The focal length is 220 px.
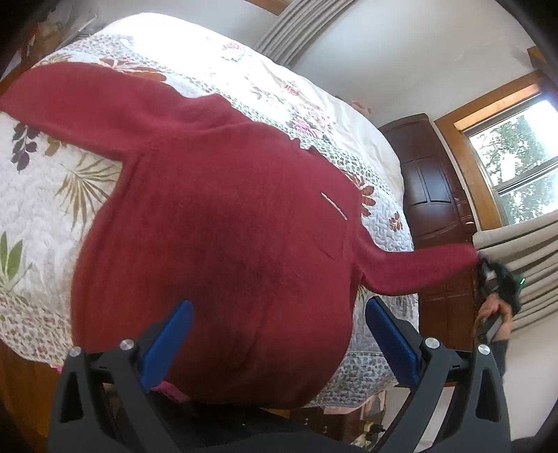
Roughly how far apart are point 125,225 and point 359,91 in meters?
2.166

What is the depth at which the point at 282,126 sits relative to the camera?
0.542 metres

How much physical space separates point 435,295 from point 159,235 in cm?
111.5

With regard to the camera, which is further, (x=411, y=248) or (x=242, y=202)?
(x=411, y=248)

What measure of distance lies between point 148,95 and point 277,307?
384 millimetres

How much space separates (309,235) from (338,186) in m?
0.161

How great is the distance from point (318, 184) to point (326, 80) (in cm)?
180.9

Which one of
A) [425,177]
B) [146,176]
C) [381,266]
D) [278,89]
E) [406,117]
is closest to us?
[146,176]

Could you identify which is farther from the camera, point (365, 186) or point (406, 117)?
point (406, 117)

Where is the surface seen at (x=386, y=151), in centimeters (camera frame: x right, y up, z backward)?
(64.0, 51.1, -108.6)

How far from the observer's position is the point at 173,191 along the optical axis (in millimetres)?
234

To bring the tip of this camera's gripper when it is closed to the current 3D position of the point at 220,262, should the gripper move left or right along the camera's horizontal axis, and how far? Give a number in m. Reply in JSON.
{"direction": "left", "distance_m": 0.068}

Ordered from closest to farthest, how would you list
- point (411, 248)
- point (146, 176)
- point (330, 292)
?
point (146, 176)
point (330, 292)
point (411, 248)

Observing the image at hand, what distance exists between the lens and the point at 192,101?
29.0 centimetres

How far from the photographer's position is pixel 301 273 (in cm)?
31.4

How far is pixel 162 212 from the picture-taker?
0.223 metres

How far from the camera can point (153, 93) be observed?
0.247 m

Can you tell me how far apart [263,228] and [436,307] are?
38.84 inches

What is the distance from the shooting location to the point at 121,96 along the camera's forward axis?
0.209 metres

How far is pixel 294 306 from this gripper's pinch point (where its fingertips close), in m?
0.180

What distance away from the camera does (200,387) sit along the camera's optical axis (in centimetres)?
25.7

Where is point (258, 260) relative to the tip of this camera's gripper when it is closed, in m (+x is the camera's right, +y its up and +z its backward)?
(-0.025, 0.005, -0.142)

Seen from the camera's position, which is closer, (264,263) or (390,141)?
(264,263)

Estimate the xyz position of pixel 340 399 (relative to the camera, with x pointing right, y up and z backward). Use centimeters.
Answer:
(16.5, -43.0, -43.3)

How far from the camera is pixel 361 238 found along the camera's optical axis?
490 mm

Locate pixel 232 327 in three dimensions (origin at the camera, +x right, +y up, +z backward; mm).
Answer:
(-57, -111, -245)

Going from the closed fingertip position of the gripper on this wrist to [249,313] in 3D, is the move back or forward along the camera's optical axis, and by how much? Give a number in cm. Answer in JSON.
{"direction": "forward", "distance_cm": 12.6}
